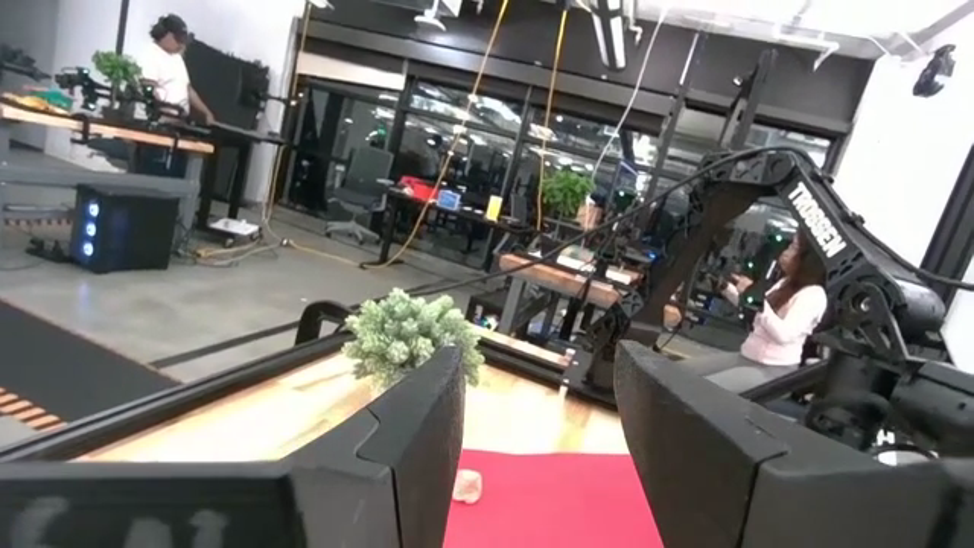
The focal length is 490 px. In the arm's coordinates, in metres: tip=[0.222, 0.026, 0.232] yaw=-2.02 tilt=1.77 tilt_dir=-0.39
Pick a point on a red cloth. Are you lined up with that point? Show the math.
Red cloth: pixel (563, 501)
Spot straight below the gripper: below the image
Offset right in the image ≈ 0.133 m
Offset up in the image ≈ 0.339 m
Image right, in the arm's axes = (cos(yaw), sin(yaw)) = (cos(-2.02), sin(-2.02)) = (-0.434, -0.901)
Image up, in the arm's axes = (-sin(yaw), cos(yaw)) = (0.901, -0.434)
Move = offset right × image right + offset up × image up = 0.133 × (-0.434, -0.901) + 0.339 × (0.901, -0.434) = (0.248, -0.267) m
Target = tip + move = (0.222, 0.026) + (0.248, -0.267) = (0.470, -0.241) m
Length of the move = √(0.248² + (-0.267)²) = 0.364 m
Lined up (within 0.02 m)? 0.364 ≥ 0.02, so no
